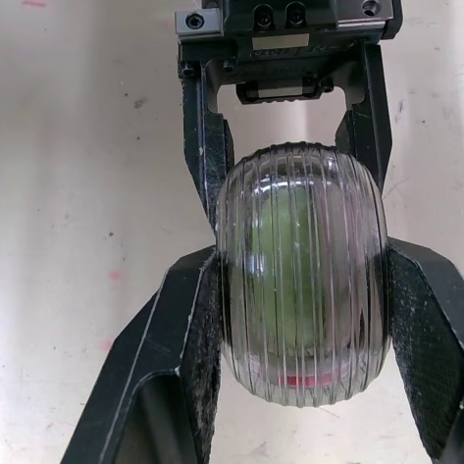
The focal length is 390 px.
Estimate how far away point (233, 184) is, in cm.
10.2
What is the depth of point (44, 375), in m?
0.192
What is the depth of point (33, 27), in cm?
23.0
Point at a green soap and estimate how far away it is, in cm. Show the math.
Location: (286, 252)
Opposite edges: (279, 189), (291, 349)
Apparent size = √((291 - 279)² + (349 - 189)²) = 160 px
True size ≈ 3.7 cm
Distance = focal length × true size / apparent size = 390 × 3.7 / 160 = 9.0 cm
